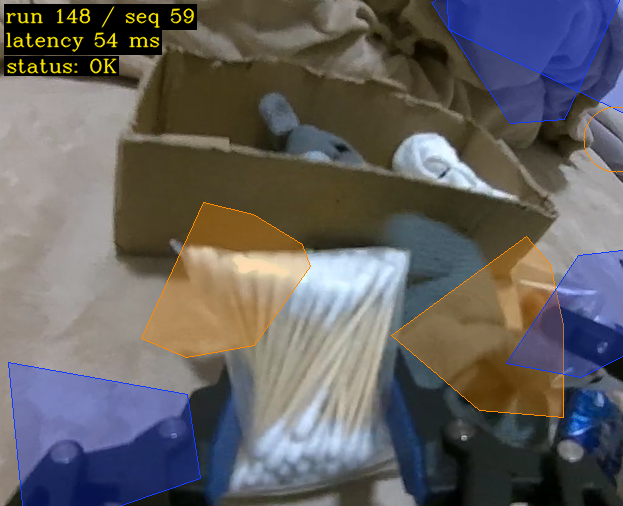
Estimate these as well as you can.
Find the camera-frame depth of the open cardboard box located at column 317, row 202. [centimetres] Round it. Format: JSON {"answer_cm": 16}
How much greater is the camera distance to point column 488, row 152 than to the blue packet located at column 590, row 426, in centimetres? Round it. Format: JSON {"answer_cm": 12}
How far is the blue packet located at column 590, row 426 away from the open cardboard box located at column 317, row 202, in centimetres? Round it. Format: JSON {"answer_cm": 20}
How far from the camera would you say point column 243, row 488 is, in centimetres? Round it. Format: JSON {"answer_cm": 10}
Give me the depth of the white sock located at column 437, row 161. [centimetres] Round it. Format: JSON {"answer_cm": 26}
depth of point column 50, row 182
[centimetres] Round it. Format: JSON {"answer_cm": 18}
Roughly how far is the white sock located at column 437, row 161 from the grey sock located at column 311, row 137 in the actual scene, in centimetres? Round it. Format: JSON {"answer_cm": 10}
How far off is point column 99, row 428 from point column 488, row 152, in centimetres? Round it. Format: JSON {"answer_cm": 31}
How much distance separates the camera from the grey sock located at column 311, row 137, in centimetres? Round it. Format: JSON {"answer_cm": 23}
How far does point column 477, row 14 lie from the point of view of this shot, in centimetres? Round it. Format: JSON {"answer_cm": 30}
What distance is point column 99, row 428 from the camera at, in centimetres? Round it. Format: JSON {"answer_cm": 11}
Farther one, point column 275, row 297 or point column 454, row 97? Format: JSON {"answer": "point column 454, row 97"}
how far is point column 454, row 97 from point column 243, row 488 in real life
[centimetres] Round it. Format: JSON {"answer_cm": 44}
